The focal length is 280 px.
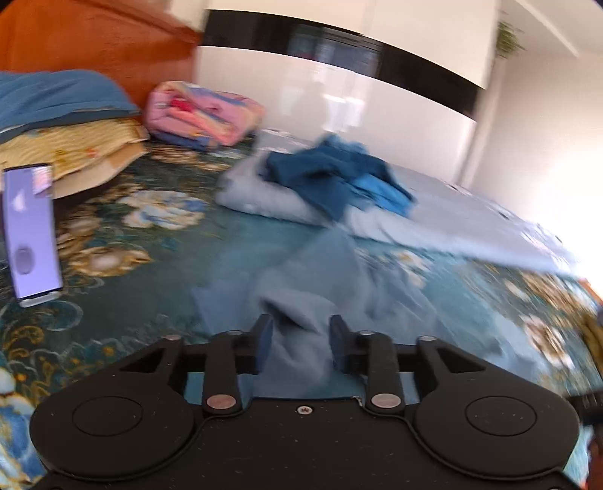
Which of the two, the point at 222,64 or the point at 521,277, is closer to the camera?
the point at 521,277

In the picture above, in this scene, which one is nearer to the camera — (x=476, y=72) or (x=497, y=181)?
(x=476, y=72)

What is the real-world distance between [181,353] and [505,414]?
0.313 feet

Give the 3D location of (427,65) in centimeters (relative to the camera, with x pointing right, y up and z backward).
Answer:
(85.1, 130.0, -152.1)

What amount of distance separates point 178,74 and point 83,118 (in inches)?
37.59

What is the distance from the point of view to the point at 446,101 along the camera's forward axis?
5.421ft

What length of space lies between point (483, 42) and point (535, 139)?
1333 millimetres

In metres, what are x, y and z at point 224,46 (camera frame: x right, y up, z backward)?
(-0.539, 1.336, -1.429)

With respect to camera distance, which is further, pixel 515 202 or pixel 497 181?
pixel 497 181

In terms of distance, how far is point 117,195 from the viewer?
1.658 ft

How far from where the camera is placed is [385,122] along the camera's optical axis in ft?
5.713

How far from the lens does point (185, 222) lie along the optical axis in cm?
48.8

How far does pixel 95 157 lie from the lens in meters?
0.391

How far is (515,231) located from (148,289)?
1168 millimetres

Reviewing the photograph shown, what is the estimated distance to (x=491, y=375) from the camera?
6.2cm

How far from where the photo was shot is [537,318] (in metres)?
0.454

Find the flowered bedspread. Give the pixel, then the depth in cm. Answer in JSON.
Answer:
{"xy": [150, 241], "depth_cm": 40.7}

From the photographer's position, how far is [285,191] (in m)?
0.561
